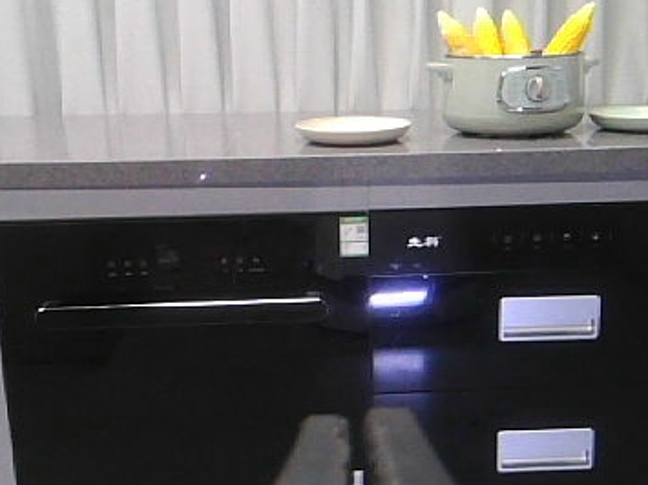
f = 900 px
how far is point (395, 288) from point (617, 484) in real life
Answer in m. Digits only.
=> 0.53
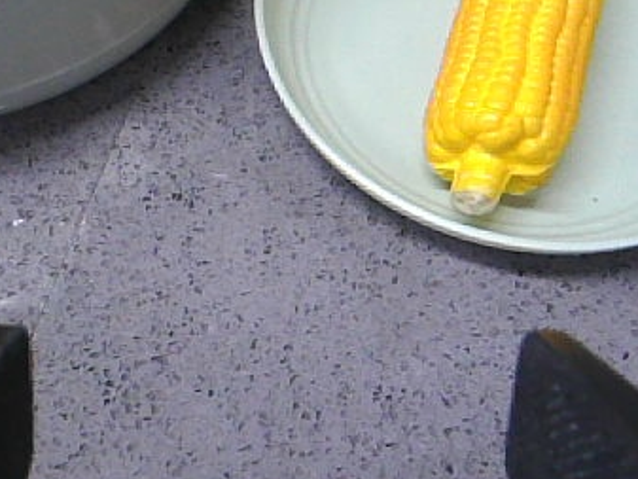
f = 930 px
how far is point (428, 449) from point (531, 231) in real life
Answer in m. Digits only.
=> 0.08
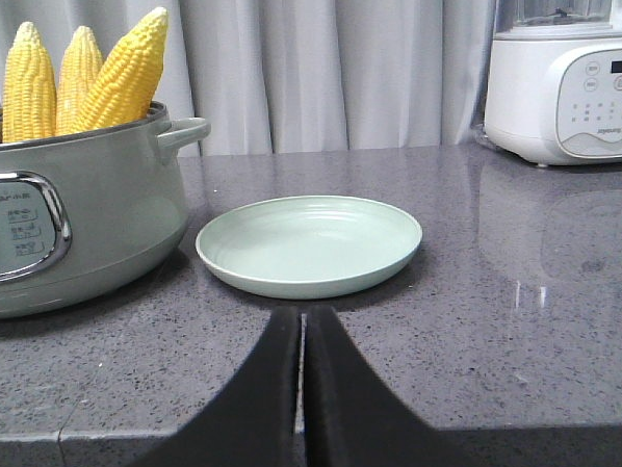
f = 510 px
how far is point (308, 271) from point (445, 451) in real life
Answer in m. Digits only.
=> 0.36
